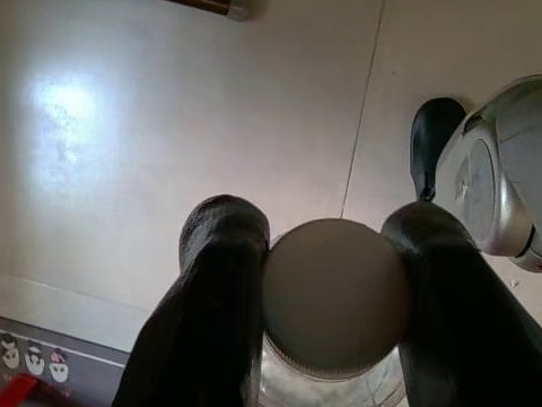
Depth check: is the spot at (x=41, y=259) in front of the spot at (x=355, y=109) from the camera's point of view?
No.
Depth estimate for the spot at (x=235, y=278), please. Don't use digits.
Seventy-two millimetres.
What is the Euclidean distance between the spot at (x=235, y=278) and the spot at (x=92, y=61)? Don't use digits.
Seven hundred twelve millimetres.
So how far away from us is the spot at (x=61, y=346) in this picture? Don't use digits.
Eight hundred sixty millimetres.
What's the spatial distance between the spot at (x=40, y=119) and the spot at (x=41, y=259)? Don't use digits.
Two hundred forty-six millimetres.
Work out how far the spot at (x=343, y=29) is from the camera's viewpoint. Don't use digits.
Five hundred eighty-six millimetres.
